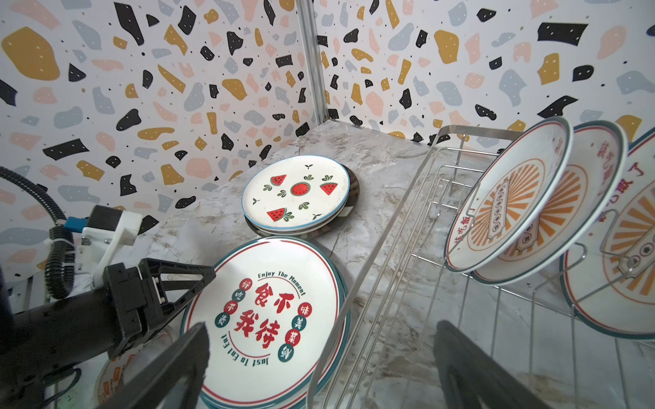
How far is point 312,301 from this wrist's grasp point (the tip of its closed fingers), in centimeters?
21.2

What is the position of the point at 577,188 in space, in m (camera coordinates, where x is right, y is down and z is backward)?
(0.232, -0.012, -0.207)

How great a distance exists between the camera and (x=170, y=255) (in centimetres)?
42.2

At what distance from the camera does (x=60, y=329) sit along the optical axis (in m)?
0.190

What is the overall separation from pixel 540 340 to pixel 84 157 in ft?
2.437

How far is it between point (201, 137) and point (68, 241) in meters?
0.390

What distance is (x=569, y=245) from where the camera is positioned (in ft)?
0.542

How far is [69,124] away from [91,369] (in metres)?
0.383

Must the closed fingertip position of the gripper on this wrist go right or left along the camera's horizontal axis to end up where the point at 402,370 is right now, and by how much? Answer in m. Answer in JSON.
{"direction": "right", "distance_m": 0.086}

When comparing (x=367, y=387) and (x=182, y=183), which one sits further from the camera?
(x=182, y=183)

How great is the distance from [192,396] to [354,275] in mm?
270

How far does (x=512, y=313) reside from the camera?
265 mm

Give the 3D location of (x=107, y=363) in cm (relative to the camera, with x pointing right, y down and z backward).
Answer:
(-27.6, 19.3, -29.4)

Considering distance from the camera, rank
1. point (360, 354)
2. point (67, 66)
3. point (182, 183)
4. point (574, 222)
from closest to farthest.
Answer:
point (574, 222) → point (360, 354) → point (67, 66) → point (182, 183)

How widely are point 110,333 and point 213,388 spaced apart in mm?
111

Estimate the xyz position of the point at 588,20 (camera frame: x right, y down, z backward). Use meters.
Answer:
(0.365, -0.234, -0.314)

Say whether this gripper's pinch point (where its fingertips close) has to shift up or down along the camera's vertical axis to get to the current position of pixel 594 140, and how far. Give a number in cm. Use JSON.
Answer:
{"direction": "up", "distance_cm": 10.4}

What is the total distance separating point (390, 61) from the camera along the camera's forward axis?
534 mm

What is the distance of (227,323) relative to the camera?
0.966 ft

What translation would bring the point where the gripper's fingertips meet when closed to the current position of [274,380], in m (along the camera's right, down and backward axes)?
(-0.051, 0.129, -0.153)

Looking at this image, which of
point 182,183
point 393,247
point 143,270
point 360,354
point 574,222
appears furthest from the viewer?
point 182,183

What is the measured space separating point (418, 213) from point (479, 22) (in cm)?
32.5

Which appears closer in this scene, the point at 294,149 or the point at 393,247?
the point at 393,247

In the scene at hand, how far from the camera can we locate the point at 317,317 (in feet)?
0.924

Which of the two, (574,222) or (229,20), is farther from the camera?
(229,20)

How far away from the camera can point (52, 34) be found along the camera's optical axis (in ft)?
1.191

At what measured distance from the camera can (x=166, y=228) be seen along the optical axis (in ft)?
1.574
